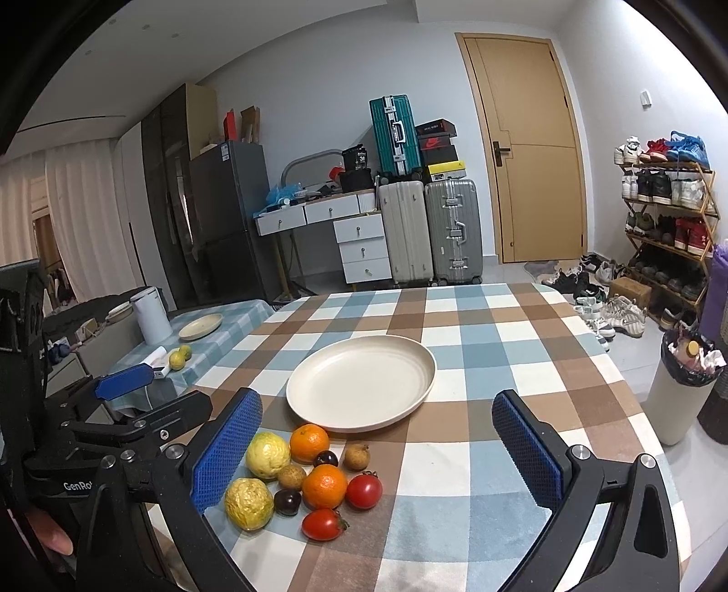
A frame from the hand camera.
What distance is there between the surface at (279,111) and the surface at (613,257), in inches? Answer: 173.5 in
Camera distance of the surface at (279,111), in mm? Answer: 2627 mm
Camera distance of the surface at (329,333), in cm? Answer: 65.0 cm
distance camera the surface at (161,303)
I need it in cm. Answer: 117.6 cm
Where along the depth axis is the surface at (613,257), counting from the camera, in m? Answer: 2.354 m
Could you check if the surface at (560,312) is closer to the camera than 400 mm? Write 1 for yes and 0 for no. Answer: 0
